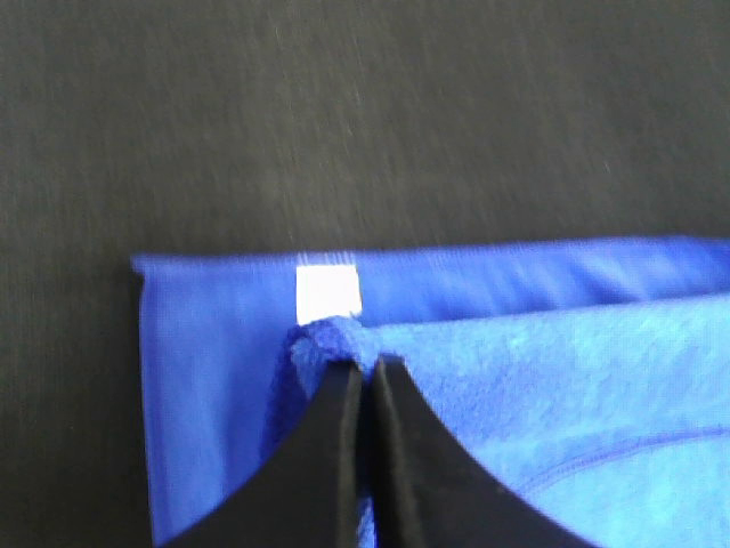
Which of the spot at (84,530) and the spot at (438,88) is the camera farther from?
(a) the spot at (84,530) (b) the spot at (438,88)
b
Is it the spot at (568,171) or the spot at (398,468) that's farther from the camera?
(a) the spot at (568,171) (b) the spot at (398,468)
a
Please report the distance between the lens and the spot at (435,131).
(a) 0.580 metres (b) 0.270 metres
b
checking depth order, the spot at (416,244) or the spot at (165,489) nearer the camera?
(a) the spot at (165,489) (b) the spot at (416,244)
a
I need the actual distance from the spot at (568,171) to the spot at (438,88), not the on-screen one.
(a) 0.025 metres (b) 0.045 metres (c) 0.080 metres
c
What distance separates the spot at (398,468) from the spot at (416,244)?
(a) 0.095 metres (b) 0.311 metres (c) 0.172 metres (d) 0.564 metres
c
